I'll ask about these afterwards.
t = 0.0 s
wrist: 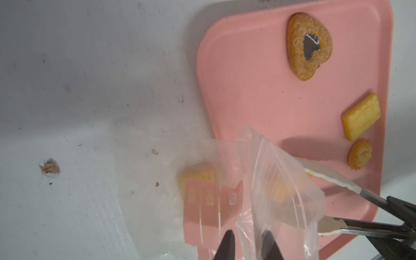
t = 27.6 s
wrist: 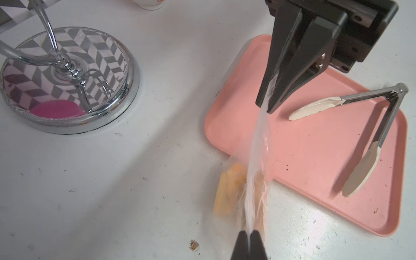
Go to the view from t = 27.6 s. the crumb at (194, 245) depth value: 222 millimeters
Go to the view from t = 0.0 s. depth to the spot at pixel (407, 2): 181 millimeters
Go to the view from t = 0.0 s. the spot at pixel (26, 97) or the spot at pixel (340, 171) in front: the spot at pixel (26, 97)
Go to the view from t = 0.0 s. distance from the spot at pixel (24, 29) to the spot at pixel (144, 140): 88 millimeters
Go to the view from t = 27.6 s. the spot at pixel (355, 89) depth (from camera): 286 millimeters
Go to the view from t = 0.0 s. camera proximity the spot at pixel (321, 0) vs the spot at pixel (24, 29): the spot at pixel (24, 29)
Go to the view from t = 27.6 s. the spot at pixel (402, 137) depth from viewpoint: 252 millimeters
